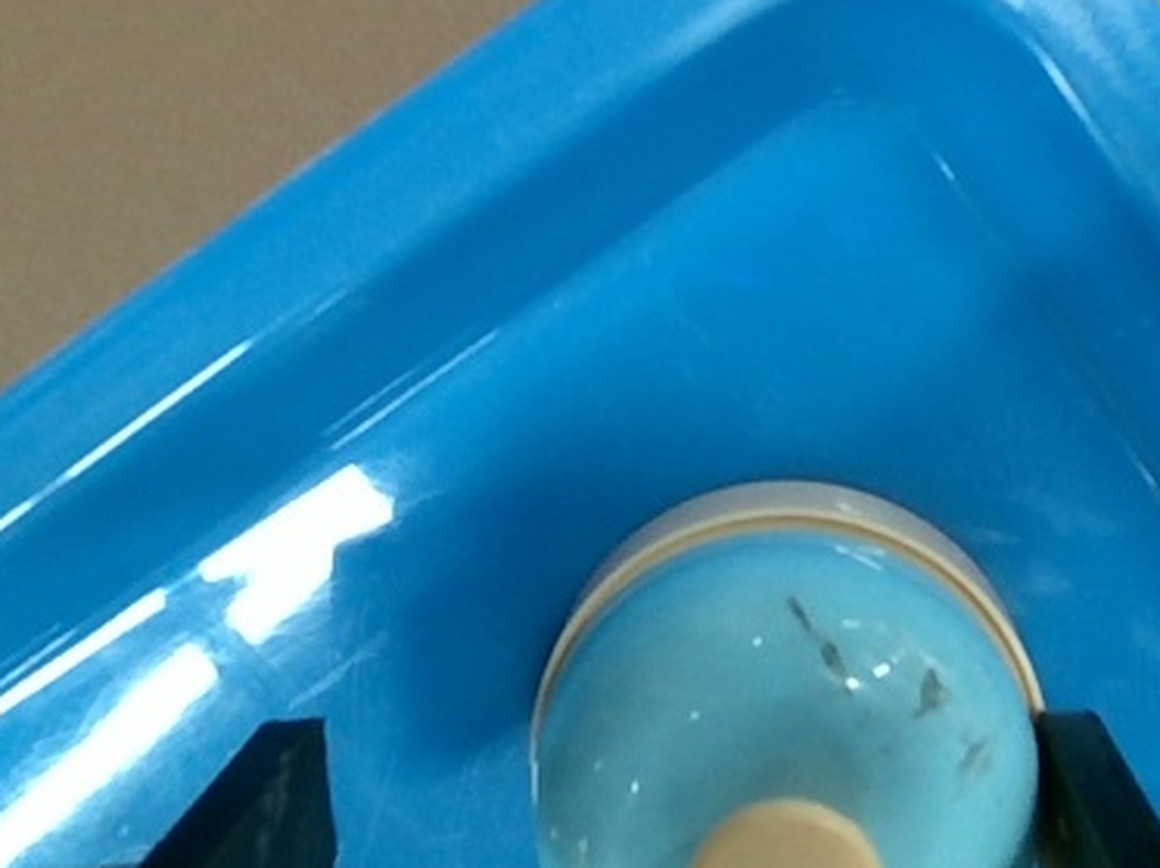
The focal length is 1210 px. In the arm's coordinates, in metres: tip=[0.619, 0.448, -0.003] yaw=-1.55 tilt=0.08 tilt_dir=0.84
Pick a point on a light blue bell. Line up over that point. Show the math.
Light blue bell: at (785, 779)
Where the gripper would land: (680, 738)
Offset right in the image ≈ 0.016 m
Offset up in the image ≈ 0.015 m, ignoring height (the point only appears below the landing spot because of the viewpoint)
Image right, in the arm's axes = (cos(yaw), sin(yaw)) = (cos(-1.55), sin(-1.55)) = (0.021, -1.000)
Image up, in the arm's axes = (-sin(yaw), cos(yaw)) = (1.000, 0.021)
Move = offset right * image right + offset up * image up = 0.016 * (0.021, -1.000) + 0.015 * (1.000, 0.021) = (0.015, -0.016) m
Goal = tip + move = (0.619, 0.448) + (0.015, -0.016) = (0.634, 0.432) m
Length of the move = sqrt(0.015^2 + (-0.016)^2) = 0.022 m
Lined up before moving (within 0.02 m)? 0.022 >= 0.02, so no
